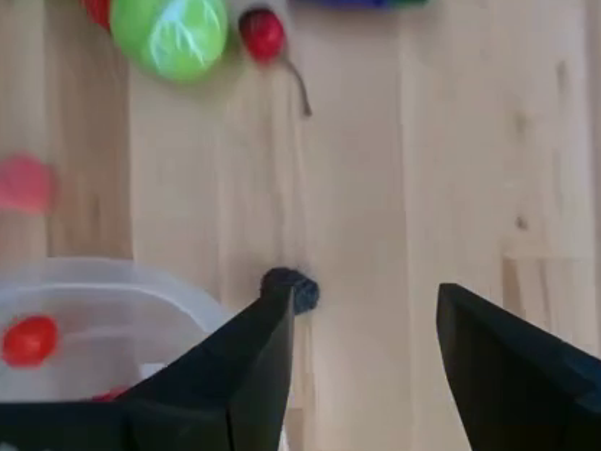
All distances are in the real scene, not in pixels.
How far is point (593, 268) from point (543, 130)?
70 mm

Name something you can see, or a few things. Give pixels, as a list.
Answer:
- small dark berry (296, 284)

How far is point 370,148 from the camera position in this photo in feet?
0.756

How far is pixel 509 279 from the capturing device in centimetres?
22.1

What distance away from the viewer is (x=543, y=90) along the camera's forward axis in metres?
0.222

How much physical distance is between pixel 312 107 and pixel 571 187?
0.433 feet

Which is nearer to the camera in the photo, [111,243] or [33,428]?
[33,428]

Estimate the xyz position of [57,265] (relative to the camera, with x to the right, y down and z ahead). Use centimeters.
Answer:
(-12.1, 2.0, 23.8)

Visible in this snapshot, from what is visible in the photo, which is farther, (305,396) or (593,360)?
(305,396)

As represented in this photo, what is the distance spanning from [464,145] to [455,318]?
6.10 inches

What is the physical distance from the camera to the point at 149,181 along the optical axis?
0.773 feet

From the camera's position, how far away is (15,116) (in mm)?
250

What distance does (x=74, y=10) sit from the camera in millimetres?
248

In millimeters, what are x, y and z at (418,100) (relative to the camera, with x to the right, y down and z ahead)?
(58, -62, 228)

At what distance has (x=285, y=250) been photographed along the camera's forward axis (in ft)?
0.760

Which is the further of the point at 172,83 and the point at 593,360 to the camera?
the point at 172,83

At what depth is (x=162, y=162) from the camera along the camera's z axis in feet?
0.775

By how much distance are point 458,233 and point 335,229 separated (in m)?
0.060
